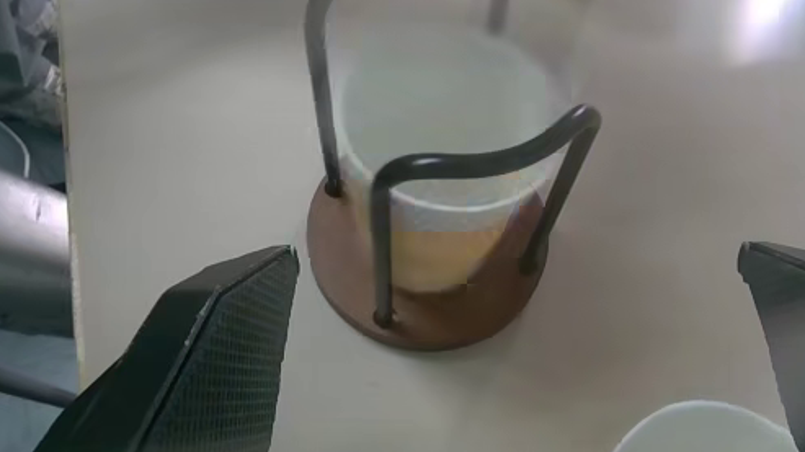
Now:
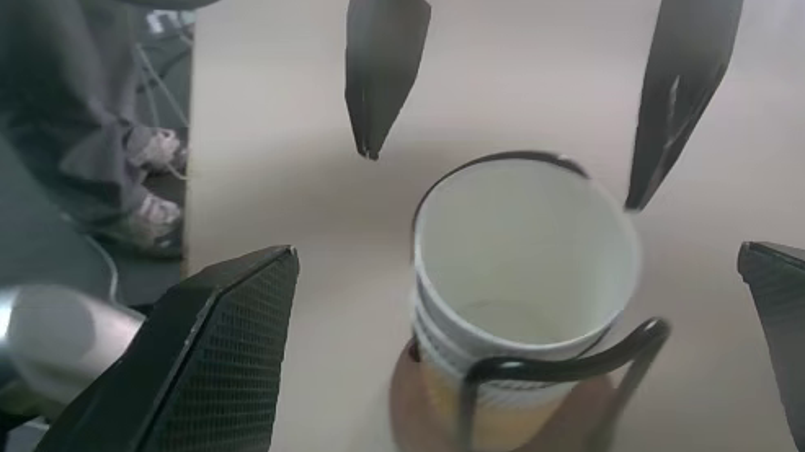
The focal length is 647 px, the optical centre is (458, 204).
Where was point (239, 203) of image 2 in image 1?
[124, 39]
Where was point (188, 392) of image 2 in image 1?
on the gripper
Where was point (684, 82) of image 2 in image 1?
moved
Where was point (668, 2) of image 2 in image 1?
out of view
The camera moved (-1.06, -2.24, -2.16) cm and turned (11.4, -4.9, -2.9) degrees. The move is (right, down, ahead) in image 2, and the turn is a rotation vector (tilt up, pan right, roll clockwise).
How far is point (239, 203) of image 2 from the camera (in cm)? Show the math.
Same point in image 1: (124, 39)
Lens distortion: small
Without the rotation = (124, 39) rotated by (-11.4, 4.9, 2.9) degrees = (205, 161)
Parallax in y = 161 - 203 = -42 px
Pixels from centre = 161 - 204 = -43 px
Depth = (focal length · move down - pixels from centre · move ahead) / parallax = (647 · (-2.24) - (-43) · (-2.16)) / (-42) = (-1449.28 - 92.88) / (-42) = -1542.16 / (-42) = 36.7 cm
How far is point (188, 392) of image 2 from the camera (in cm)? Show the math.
Same point in image 1: it moves with the camera, so can't triangulate
Depth ≈ 6.5 cm
